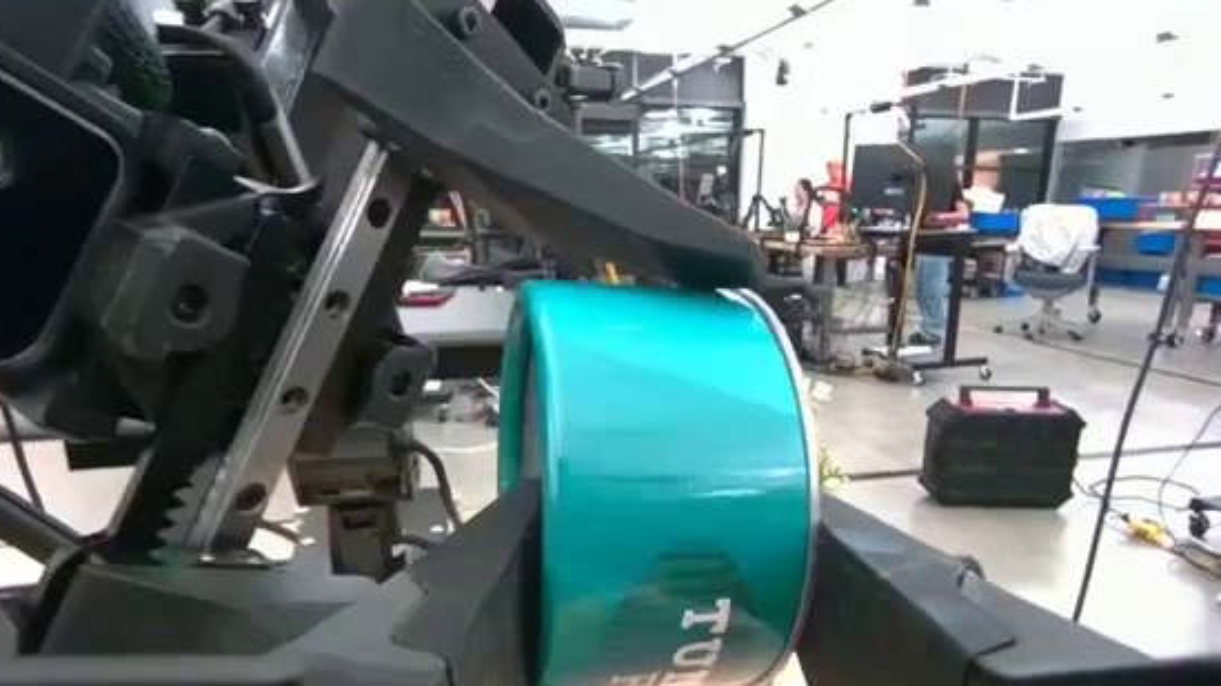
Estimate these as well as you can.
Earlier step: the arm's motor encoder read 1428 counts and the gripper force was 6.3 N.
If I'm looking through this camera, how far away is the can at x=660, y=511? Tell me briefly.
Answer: 3.4 inches.
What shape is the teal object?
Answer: It is a short cylinder lying on its side.
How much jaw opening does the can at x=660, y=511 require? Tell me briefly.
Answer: Somewhere near 1.3 inches.
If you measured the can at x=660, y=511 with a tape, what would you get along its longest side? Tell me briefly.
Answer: Around 2.1 inches, longest side.
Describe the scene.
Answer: Black gripper parts surround a teal can in the foreground. Behind it is a bright workshop with a pale floor, desks, an office chair with a white cloth over it, and a black box with a handle. Some people are near the desks at the back.
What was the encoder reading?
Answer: 1428 counts
